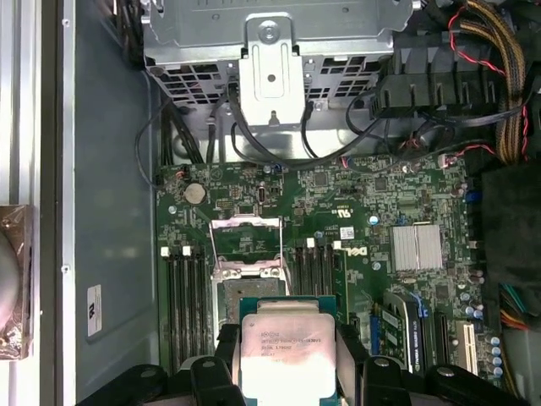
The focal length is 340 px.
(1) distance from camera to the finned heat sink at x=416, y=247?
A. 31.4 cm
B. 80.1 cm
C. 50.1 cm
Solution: A. 31.4 cm
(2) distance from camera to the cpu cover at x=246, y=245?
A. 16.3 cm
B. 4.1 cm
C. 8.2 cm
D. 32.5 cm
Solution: D. 32.5 cm
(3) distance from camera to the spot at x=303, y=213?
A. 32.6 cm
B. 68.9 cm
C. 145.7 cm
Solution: A. 32.6 cm
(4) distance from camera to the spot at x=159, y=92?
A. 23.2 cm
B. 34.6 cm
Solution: B. 34.6 cm
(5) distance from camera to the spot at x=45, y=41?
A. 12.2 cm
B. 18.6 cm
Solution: B. 18.6 cm
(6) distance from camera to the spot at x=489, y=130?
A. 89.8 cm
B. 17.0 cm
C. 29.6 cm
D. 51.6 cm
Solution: C. 29.6 cm
